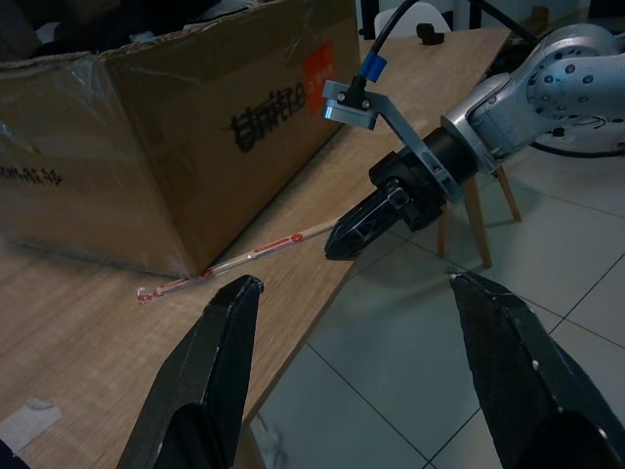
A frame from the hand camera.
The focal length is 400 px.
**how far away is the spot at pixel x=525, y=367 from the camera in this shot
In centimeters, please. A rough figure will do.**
7

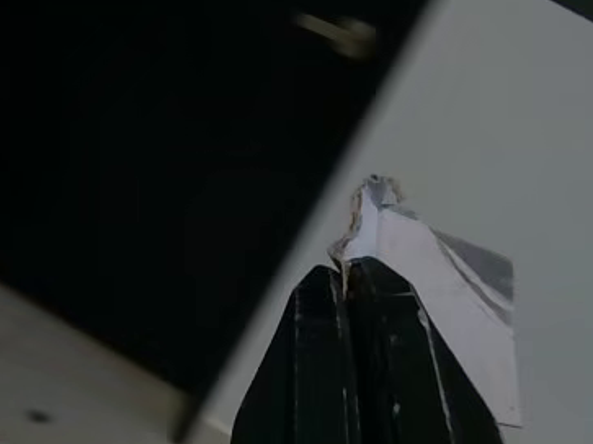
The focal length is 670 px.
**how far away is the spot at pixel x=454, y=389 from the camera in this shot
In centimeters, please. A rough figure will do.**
8

